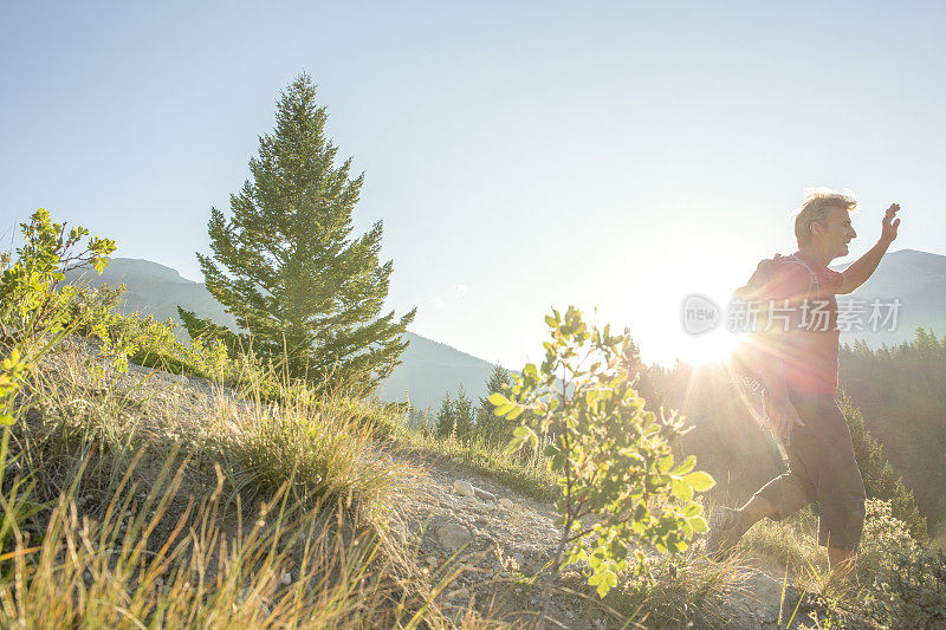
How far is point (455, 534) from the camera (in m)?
2.32
